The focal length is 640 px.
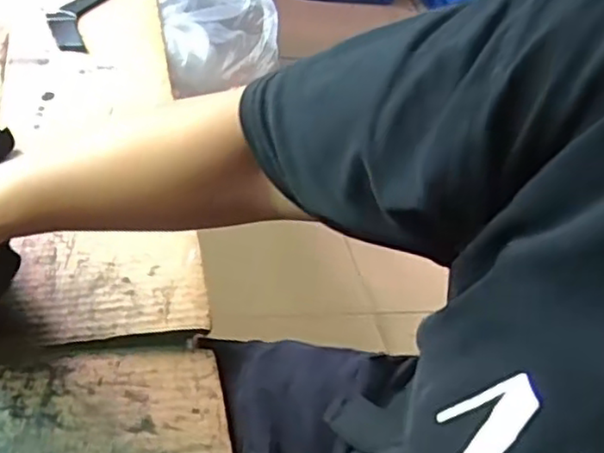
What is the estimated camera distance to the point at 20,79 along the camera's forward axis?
0.695 m

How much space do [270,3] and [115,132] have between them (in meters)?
0.374

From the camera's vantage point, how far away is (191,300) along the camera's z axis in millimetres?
551

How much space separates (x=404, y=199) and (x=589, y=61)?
0.090m

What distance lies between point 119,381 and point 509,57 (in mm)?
385

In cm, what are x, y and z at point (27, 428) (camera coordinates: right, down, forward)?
(-20.3, 15.0, 46.3)

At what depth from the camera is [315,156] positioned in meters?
0.330

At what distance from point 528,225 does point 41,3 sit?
74.1 cm

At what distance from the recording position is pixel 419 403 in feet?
1.022

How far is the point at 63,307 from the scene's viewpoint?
524mm

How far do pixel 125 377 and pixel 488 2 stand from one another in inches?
15.02

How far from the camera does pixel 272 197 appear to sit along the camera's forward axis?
398mm

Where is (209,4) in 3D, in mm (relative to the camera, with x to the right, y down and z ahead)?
(-127, -309, 865)

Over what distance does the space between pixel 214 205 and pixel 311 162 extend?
0.305 ft

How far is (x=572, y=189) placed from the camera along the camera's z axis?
23.5 centimetres

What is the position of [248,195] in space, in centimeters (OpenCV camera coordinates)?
(-3.4, -1.9, 39.8)

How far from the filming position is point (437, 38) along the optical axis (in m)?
0.292

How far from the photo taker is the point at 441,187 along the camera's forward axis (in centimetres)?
27.6
